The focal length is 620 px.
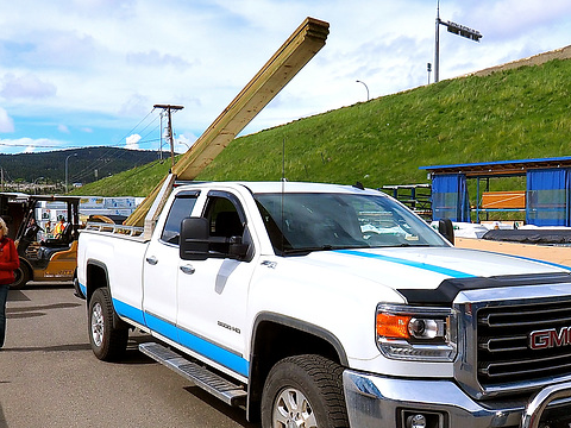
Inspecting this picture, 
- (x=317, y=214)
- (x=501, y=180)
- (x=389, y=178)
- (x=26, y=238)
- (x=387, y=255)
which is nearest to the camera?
(x=387, y=255)

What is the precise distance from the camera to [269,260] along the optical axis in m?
4.27

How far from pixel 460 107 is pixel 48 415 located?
5531cm

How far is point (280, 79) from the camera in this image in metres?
12.6

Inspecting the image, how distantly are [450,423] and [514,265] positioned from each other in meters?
1.20

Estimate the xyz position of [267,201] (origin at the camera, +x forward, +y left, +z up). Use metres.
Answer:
(4.92, 0.15, 0.10)

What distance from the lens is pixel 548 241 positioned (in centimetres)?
913

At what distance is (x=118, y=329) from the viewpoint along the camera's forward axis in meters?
7.01

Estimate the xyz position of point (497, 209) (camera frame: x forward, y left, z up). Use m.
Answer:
(28.72, -9.69, 0.19)

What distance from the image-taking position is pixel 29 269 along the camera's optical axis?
46.5ft

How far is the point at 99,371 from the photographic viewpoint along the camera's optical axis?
6810 millimetres

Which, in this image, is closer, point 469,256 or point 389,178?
point 469,256

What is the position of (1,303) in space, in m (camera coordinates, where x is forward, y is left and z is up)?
(8.01, 3.77, -1.19)

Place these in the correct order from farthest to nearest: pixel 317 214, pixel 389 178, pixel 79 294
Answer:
pixel 389 178, pixel 79 294, pixel 317 214

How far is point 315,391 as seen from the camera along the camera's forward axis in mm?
3496

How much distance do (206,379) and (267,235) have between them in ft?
4.28

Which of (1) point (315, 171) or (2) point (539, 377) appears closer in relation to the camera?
(2) point (539, 377)

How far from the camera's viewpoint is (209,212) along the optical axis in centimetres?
543

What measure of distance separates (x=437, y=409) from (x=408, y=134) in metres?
53.7

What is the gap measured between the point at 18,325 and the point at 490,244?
7.35m

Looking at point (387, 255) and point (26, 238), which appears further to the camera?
point (26, 238)

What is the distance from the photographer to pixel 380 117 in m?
63.7

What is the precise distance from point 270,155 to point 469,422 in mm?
58667
